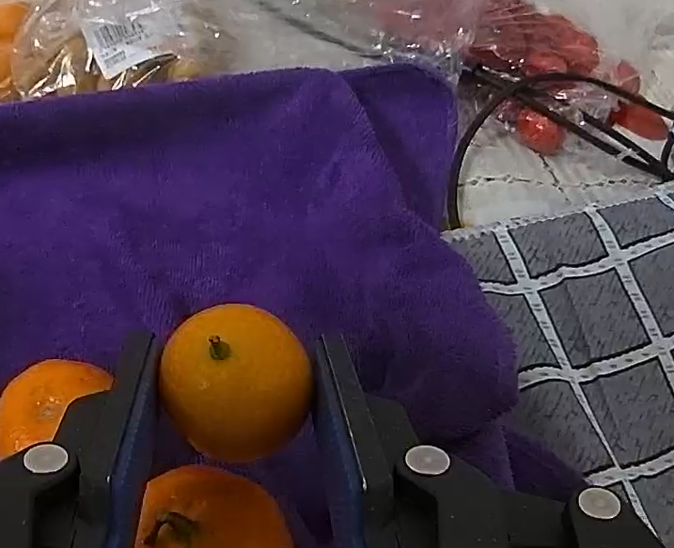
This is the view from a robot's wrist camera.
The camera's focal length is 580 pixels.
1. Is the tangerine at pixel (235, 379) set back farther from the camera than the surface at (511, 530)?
Yes.
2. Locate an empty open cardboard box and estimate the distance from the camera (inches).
This image doesn't seem to have an empty open cardboard box in it.
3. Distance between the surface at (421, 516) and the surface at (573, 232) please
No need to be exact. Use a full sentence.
The distance of the surface at (421, 516) from the surface at (573, 232) is about 7 inches.
